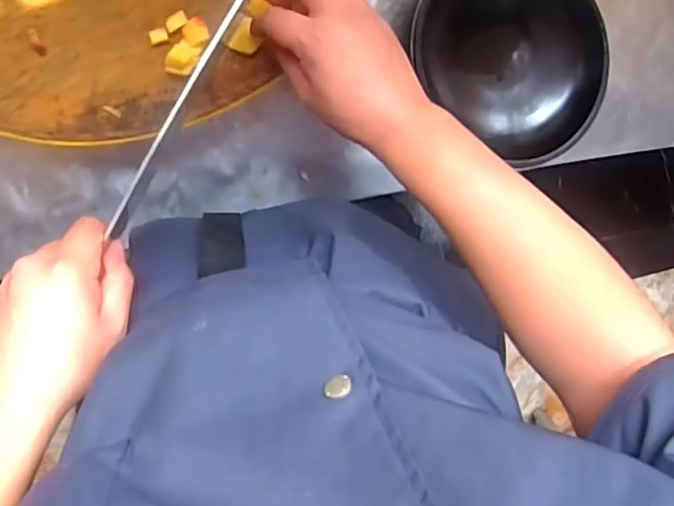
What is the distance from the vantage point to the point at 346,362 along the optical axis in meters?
0.273

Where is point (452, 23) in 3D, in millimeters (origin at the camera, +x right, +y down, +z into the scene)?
(117, -217, 557)

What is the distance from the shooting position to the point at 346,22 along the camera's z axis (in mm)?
395

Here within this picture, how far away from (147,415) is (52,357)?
0.077 meters

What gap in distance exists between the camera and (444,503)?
21.0 centimetres

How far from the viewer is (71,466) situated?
27.7 cm

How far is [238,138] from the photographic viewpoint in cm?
57.1

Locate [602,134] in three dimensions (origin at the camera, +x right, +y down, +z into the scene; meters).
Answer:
(0.313, -0.140, 0.667)

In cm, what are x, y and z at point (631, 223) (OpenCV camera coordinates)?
(89.3, -10.4, 171.0)

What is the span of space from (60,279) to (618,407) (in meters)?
0.326

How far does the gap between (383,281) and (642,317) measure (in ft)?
0.584

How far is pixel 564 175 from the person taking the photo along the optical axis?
157.9 centimetres

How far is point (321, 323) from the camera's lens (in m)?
0.283

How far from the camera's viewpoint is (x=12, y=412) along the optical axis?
31.5cm

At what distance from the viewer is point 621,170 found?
163.8 centimetres
